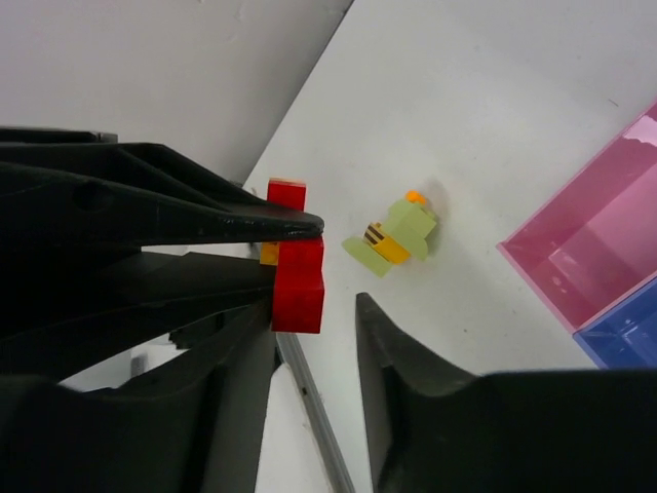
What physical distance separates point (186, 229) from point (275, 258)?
0.129 ft

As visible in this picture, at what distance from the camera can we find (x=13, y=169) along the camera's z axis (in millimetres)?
95

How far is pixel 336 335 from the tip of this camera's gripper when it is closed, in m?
0.360

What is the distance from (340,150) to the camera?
54.2cm

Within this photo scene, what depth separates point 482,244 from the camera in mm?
367

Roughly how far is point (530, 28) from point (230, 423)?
1.363ft

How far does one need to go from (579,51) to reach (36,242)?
1.279ft

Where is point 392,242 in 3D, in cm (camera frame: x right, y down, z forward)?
(6.0, -0.6, 39.1)

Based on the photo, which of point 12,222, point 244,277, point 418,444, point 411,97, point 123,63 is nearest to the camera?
point 418,444

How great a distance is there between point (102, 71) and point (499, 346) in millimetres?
637

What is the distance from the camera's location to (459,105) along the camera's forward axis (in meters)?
0.408

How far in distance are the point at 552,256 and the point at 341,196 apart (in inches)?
10.81

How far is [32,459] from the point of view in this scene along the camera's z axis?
3.4 centimetres

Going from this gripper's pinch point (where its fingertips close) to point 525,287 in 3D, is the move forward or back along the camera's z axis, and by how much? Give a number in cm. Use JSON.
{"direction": "forward", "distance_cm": 18.3}

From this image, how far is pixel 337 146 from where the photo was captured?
550mm

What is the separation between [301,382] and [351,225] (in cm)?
21.8

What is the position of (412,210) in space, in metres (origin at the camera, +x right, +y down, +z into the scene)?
(0.077, -0.037, 0.383)

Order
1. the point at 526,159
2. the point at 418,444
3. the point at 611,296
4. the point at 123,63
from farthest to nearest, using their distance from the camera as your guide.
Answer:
the point at 123,63 → the point at 526,159 → the point at 611,296 → the point at 418,444

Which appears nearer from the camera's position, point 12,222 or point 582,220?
point 12,222

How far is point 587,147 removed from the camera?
0.312m

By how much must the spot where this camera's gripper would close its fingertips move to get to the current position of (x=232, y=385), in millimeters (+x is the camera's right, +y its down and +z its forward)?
(-15, 9, -65)

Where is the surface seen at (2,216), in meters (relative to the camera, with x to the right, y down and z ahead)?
(-0.078, -0.008, 0.095)

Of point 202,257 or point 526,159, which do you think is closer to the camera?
point 202,257

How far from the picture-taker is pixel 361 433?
0.443m

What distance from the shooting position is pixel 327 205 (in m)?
0.547

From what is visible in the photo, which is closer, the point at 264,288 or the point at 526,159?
the point at 264,288

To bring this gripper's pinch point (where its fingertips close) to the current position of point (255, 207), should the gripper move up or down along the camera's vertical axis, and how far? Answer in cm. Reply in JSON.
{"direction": "up", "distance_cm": 3.5}
